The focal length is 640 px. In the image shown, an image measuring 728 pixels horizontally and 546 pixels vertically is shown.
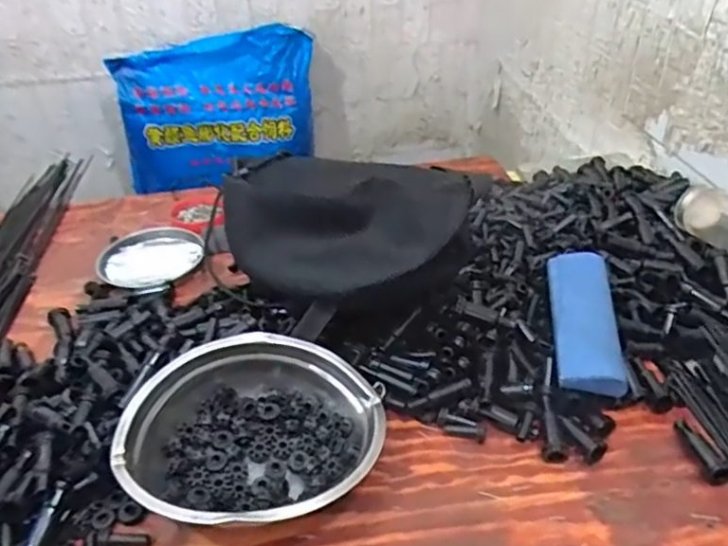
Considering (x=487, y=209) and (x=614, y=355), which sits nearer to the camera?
(x=614, y=355)

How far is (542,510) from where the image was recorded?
0.54 meters

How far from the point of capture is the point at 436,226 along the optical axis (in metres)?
0.62

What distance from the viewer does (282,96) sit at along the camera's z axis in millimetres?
1739

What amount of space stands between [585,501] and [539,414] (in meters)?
0.09

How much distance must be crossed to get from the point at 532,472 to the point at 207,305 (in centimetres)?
40.0

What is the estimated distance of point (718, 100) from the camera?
34.27 inches

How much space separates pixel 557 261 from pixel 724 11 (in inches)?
17.25

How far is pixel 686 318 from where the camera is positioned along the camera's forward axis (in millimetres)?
694

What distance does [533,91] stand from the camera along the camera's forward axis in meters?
1.54

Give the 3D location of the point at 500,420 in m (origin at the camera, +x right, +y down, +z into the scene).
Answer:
(0.132, 0.143, 0.616)

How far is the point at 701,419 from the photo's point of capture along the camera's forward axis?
0.61 meters

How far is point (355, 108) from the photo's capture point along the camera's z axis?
6.769ft

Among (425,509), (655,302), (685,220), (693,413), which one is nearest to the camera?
(425,509)

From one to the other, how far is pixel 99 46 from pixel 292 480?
1608 mm

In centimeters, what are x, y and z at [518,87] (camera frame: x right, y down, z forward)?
(39.7, -47.4, 164.5)

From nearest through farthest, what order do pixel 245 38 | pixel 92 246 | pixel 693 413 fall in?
pixel 693 413
pixel 92 246
pixel 245 38

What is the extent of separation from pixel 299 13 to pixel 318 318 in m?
1.44

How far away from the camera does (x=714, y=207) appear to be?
816mm

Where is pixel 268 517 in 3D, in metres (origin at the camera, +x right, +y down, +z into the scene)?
(-0.069, 0.176, 0.461)

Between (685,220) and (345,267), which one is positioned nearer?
(345,267)

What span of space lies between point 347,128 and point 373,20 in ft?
1.12

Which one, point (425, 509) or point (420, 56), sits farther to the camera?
point (420, 56)
